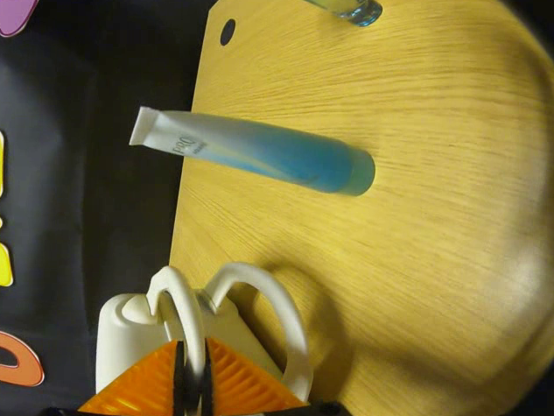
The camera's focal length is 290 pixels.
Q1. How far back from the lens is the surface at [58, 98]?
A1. 32.0 cm

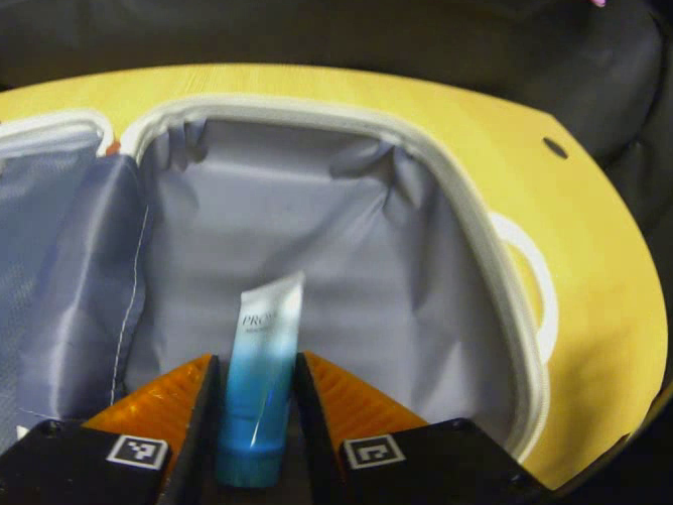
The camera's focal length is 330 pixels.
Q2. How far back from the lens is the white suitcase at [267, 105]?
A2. 18.0 cm

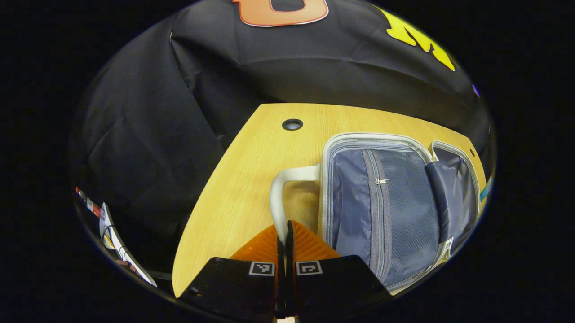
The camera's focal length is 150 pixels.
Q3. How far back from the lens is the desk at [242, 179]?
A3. 21.4 cm

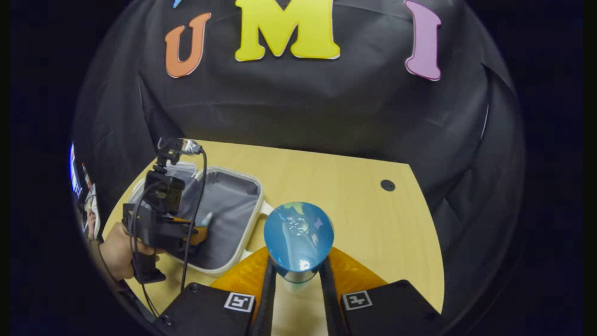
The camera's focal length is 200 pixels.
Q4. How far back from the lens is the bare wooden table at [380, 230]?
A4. 44.7 cm

